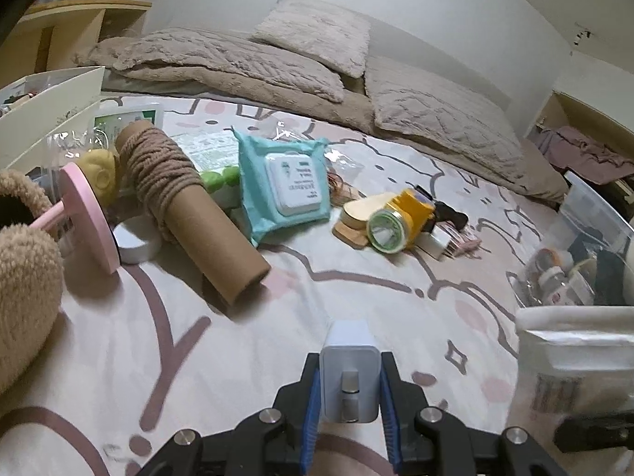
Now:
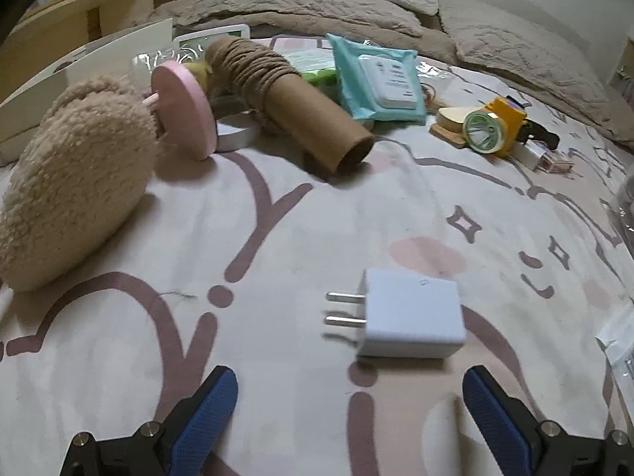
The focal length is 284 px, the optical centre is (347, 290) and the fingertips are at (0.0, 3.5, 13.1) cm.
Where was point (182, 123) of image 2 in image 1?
[87, 234]
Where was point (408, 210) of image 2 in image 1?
[301, 347]
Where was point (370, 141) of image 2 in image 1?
[266, 271]
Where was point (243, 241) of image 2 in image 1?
[151, 388]
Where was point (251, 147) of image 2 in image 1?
[155, 261]
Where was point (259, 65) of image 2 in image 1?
[162, 173]
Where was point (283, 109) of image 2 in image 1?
[181, 230]
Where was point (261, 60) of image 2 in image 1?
[164, 166]
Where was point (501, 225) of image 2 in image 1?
[396, 345]
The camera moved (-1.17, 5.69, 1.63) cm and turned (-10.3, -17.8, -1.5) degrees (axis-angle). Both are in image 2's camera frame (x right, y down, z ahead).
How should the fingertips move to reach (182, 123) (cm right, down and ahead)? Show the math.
Same point in image 1: (87, 234)
Lens distortion: too large to triangulate
Depth ≈ 16.5 cm
Right of the camera ≈ -12.9 cm
Down from the camera ≈ -13.0 cm
Offset = (right, down, depth) - fingertips = (-12.9, -13.0, 16.5) - (0.0, 3.5, 13.1) = (-12.9, -16.5, 3.4) cm
Between the fingers? no
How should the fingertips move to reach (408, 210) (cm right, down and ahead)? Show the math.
Same point in image 1: (301, 347)
Lens distortion: small
With the camera's turn undone = (301, 347) rotated by (10.3, 17.8, 1.5) degrees = (389, 295)
Disparity in y = 295 - 210 = 85 px
Pixels from centre = 295 - 290 = 5 px
Depth = (focal length · move down - pixels from centre · move ahead) / disparity = (284 · 5.69 - 5 · 1.63) / 85 = (1615.96 - 8.15) / 85 = 1607.81 / 85 = 18.9 cm
Right of the camera ≈ 4.2 cm
Down from the camera ≈ -5.6 cm
Offset = (right, down, depth) - fingertips = (4.2, -5.6, 18.9) - (0.0, 3.5, 13.1) = (4.2, -9.1, 5.8) cm
Between the fingers? no
